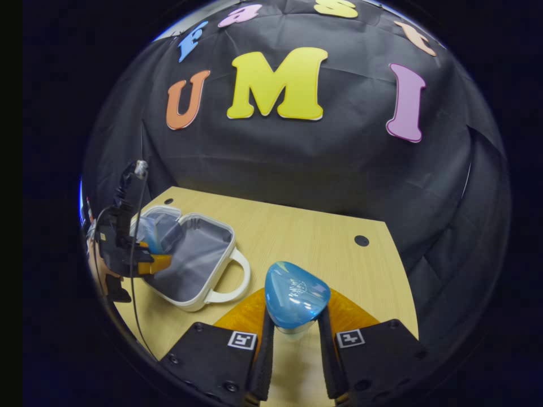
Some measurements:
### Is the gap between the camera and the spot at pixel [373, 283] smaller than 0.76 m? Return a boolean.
True

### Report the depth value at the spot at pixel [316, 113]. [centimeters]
Its depth is about 53 cm.

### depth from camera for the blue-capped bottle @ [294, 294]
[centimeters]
Somewhere near 10 cm.

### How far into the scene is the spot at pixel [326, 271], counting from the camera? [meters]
The depth is 0.43 m.

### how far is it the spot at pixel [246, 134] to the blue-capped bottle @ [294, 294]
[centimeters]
Roughly 65 cm in a straight line.

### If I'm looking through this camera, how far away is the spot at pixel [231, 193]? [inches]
About 31 in.

